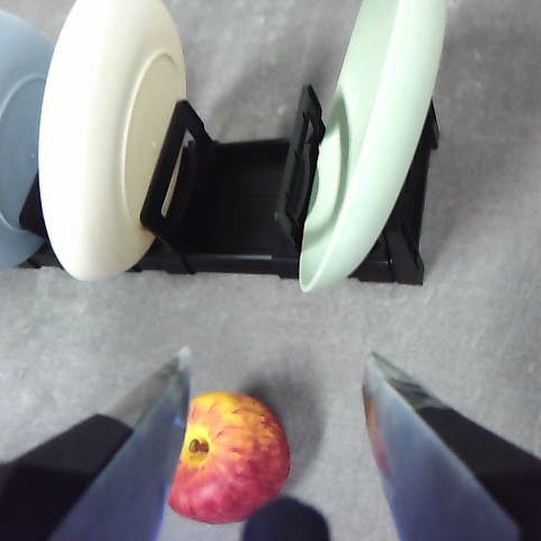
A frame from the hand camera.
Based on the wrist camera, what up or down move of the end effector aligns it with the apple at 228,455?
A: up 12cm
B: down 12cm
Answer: B: down 12cm
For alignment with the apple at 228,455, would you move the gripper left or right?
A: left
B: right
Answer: A: left
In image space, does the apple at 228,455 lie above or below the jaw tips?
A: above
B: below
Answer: B: below
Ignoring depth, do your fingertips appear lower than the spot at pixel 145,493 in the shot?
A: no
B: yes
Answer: A: no
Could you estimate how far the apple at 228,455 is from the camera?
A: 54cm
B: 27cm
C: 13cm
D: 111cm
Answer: B: 27cm
